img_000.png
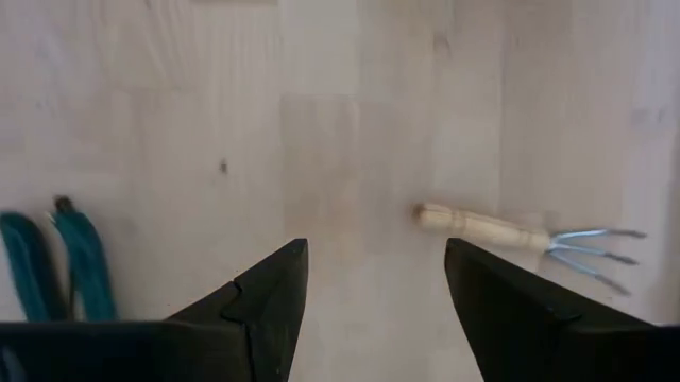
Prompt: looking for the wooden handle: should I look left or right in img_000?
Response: right

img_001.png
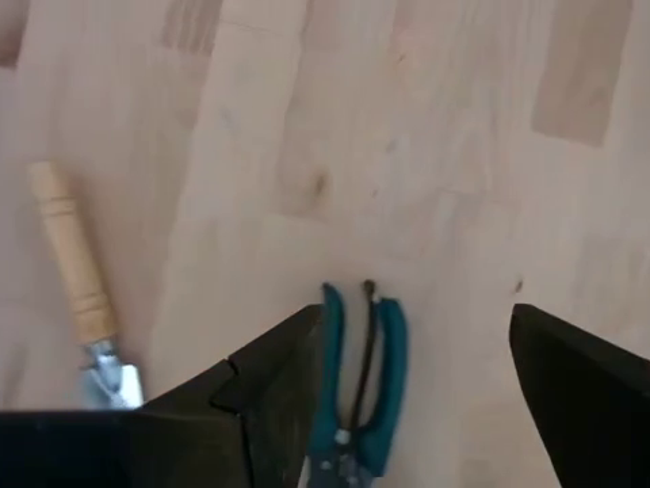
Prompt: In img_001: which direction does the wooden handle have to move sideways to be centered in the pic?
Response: right

